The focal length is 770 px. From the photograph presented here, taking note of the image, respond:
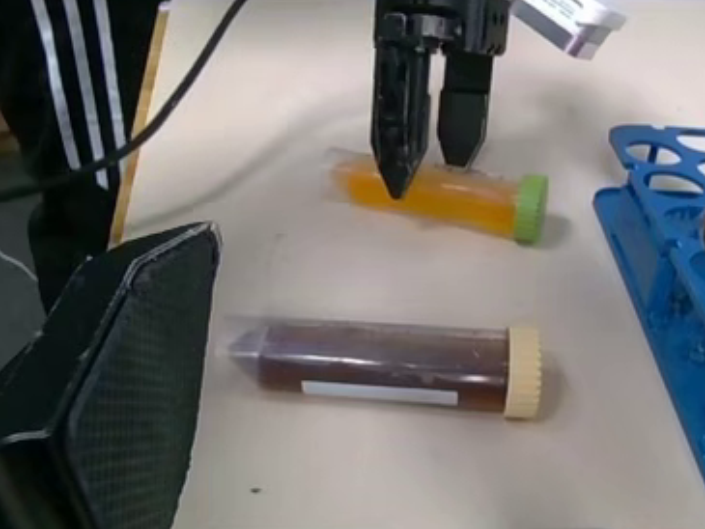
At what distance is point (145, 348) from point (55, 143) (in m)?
0.930

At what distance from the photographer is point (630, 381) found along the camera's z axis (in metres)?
0.290

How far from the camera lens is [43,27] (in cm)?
85.9

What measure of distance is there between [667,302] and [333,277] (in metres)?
0.143

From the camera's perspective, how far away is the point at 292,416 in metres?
0.277

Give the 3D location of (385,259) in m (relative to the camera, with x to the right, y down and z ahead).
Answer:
(0.016, -0.003, 0.357)

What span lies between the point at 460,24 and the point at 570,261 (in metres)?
0.122

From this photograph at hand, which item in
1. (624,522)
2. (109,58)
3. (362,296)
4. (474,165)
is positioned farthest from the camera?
(109,58)

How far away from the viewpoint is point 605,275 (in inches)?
13.72

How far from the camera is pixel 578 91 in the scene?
1.765 feet

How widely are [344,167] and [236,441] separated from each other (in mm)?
171

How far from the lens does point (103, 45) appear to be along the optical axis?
872mm

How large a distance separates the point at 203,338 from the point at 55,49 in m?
0.875

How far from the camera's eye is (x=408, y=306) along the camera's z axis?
328 millimetres

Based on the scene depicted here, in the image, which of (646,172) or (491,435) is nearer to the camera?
(491,435)

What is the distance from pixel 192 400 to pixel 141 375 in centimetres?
1.7

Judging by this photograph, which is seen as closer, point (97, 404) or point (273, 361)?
point (97, 404)

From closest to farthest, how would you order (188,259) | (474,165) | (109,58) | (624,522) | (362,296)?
(188,259), (624,522), (362,296), (474,165), (109,58)

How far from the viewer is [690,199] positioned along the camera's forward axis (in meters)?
0.316

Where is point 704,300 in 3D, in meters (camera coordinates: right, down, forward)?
(0.122, 0.012, 0.256)

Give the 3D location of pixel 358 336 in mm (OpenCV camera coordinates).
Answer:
(3, 25, 272)

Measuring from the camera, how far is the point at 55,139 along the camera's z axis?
0.928 m

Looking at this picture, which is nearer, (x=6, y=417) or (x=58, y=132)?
(x=6, y=417)
